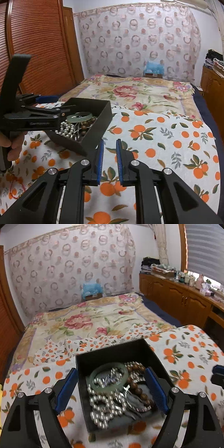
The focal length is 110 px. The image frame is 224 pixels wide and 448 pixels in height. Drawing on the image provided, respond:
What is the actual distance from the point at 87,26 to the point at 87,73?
1.09 m

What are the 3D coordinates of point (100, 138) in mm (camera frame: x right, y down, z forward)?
(-26, 57, 228)

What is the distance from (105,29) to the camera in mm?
1558

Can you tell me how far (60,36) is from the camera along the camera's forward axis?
3.004 ft

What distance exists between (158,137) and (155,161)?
0.06 meters

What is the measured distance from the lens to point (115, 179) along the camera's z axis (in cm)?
15.7

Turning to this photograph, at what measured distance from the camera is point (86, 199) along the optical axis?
0.421 ft

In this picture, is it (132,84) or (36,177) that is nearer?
(36,177)

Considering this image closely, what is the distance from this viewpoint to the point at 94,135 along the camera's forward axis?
204mm

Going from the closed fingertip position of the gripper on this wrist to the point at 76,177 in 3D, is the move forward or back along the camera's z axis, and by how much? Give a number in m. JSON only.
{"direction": "back", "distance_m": 0.069}

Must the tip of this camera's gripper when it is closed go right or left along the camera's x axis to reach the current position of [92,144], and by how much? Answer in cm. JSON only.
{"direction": "left", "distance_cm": 3.7}

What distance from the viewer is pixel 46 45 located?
0.78m

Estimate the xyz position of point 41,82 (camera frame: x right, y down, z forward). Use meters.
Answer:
(-0.692, -0.300, 0.859)

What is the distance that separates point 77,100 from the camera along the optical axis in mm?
288

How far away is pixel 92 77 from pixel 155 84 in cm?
82.9

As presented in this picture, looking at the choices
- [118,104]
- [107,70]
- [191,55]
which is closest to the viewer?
[118,104]

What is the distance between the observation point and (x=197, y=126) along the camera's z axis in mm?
215

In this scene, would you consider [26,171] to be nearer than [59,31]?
Yes

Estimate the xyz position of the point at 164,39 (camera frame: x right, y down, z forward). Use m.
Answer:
(0.918, -1.265, 1.346)

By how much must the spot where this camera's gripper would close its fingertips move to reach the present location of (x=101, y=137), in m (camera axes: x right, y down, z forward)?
(-0.022, 0.015, 0.107)

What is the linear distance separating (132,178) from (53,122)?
0.12 metres

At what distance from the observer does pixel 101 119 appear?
222 mm

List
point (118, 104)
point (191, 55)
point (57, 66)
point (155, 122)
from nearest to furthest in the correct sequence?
point (155, 122)
point (118, 104)
point (57, 66)
point (191, 55)

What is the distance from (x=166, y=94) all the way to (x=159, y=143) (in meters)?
0.87

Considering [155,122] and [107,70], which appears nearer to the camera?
[155,122]

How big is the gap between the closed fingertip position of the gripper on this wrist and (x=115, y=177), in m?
0.08

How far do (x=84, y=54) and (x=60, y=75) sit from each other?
1245 millimetres
